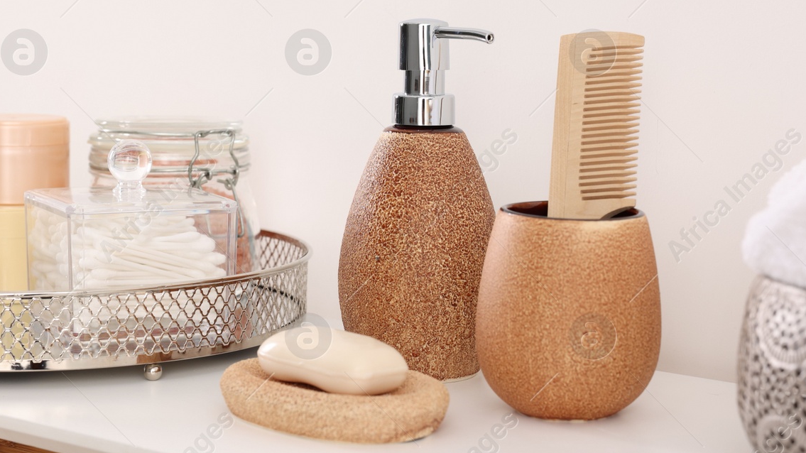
### If I'm looking through this camera, how far away is the wooden comb, in millimeters? Reply in plain English.
The distance between the lens and the wooden comb is 740 millimetres.

### please estimate depth for the soap dispenser
[millimeters] Reply in plain English.
The depth of the soap dispenser is 789 millimetres.

### Estimate the real-world distance between the textured stone soap dish near (335, 408) and the soap dispenser near (420, 219). [millimeters] Reply in plain English.
The distance separating the textured stone soap dish near (335, 408) and the soap dispenser near (420, 219) is roughly 134 millimetres.

### What's the distance from my viewpoint to the textured stone soap dish near (335, 408), in millimeters? Reply in plain English.
Looking through the camera, the textured stone soap dish near (335, 408) is about 699 millimetres away.

### How far away does the clear acrylic box sit from the point where this was shot, in millimeters? Reply in plain English.
The clear acrylic box is at a depth of 805 millimetres.

### Is the ceramic tumbler more than 2000 millimetres from where the picture was taken? Yes or no?
no

### What's the distance between the wooden comb near (596, 125) and the ceramic tumbler near (567, 312), in millimeters? Reply in plain English.
distance from the wooden comb near (596, 125) to the ceramic tumbler near (567, 312) is roughly 100 millimetres

### From the camera, how far is the spot at pixel (786, 131), in millimeters? Reply in plain English.
The estimated depth of the spot at pixel (786, 131) from the camera is 800 millimetres.

